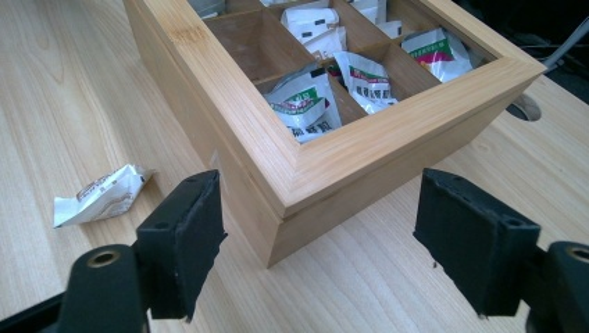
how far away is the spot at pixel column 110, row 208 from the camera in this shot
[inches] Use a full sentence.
Looking through the camera, the spot at pixel column 110, row 208 is about 7 in away.
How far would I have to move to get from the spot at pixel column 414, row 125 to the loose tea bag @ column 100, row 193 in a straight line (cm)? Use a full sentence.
As the crow flies, the spot at pixel column 414, row 125 to the loose tea bag @ column 100, row 193 is 18 cm.
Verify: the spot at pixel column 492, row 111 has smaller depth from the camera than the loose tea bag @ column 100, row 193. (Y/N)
N.
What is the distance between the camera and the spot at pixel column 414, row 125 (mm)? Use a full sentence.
The distance from the camera to the spot at pixel column 414, row 125 is 159 mm.
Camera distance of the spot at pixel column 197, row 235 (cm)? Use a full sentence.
The spot at pixel column 197, row 235 appears at a camera distance of 8 cm.
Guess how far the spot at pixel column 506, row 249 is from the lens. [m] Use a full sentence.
From the viewpoint of this photo, the spot at pixel column 506, row 249 is 0.07 m away.
